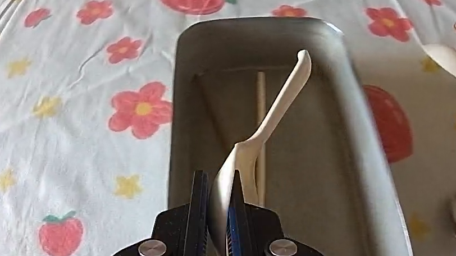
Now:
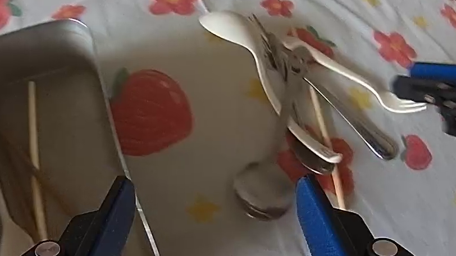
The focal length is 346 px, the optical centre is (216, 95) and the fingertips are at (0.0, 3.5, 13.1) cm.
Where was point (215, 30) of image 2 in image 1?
[440, 61]
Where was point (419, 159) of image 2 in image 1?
out of view
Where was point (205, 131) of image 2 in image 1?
[421, 154]
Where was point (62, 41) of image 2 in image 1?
[302, 39]
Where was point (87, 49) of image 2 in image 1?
[329, 53]
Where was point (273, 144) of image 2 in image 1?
out of view
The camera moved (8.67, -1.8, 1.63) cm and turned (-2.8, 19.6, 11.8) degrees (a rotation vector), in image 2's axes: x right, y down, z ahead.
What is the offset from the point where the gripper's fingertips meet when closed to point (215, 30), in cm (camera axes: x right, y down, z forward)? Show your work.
Match in image 1: (440, 61)
Lens distortion: too large to triangulate
Estimated depth ≈ 27.9 cm
Right of the camera = (x - centre x) · depth / focal length = (215 - 216) · 27.9 / 346 = -0.1 cm
Down from the camera = (y - centre y) · depth / focal length = (30 - 95) · 27.9 / 346 = -5.2 cm
Offset = (right, down, depth) - fingertips = (-0.1, -5.2, 27.9) - (0.0, 3.5, 13.1) = (-0.1, -8.7, 14.8) cm
Would the fingertips close on that exact spot? no
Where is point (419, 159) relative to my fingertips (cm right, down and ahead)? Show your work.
Match in image 1: out of view, so can't triangulate
Estimated depth ≈ 25.9 cm
Right of the camera ≈ 17.6 cm
Down from the camera ≈ 5.6 cm
Offset = (right, down, depth) - fingertips = (17.6, 5.6, 25.9) - (0.0, 3.5, 13.1) = (17.6, 2.1, 12.8) cm
Would the fingertips close on that exact spot? no
